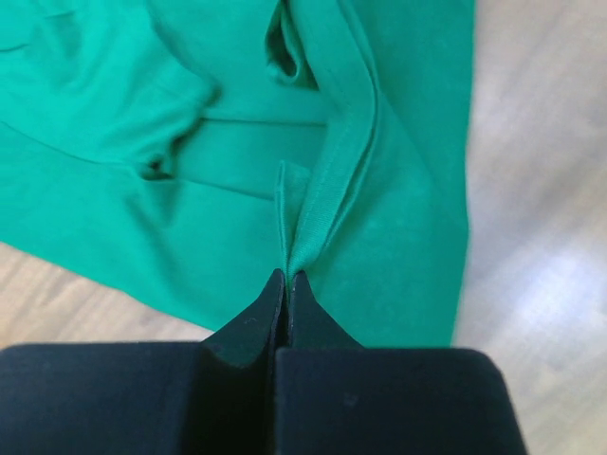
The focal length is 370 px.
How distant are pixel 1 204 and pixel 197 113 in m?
0.185

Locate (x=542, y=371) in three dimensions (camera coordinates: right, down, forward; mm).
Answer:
(136, 80, 211)

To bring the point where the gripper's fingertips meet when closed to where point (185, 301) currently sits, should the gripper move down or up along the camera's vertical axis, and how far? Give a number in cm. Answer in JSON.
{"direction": "down", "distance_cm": 3.1}

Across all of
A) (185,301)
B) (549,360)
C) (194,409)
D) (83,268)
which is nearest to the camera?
(194,409)

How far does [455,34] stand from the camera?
244 mm

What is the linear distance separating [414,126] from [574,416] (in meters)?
0.191

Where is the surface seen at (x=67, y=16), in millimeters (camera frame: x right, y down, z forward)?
(-201, -183, 310)

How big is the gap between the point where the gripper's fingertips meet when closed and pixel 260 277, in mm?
101

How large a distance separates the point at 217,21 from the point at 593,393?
34.8 centimetres

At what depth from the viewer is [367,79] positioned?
215 millimetres

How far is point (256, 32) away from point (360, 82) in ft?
0.351

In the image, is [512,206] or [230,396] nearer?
[230,396]

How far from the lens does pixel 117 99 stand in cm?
28.7

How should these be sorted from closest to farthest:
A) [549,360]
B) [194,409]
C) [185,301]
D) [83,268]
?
[194,409], [549,360], [185,301], [83,268]

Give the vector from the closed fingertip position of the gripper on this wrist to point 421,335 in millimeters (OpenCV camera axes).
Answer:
(74, 44, 70)

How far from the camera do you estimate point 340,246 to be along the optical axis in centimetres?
21.8

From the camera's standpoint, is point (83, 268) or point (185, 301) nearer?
point (185, 301)

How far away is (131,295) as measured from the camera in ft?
0.861

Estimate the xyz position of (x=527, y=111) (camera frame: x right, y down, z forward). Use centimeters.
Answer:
(14.0, -7.7, 23.3)

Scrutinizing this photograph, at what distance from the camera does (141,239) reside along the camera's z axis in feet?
0.863

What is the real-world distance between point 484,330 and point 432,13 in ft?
0.683

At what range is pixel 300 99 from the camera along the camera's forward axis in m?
0.257

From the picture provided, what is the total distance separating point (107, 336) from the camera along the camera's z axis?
10.54 inches

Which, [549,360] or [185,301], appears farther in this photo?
[185,301]

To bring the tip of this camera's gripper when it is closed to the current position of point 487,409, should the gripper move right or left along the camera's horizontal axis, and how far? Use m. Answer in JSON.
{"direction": "right", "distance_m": 0.021}

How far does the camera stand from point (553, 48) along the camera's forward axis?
0.771 feet

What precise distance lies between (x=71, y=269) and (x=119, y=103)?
0.132 m
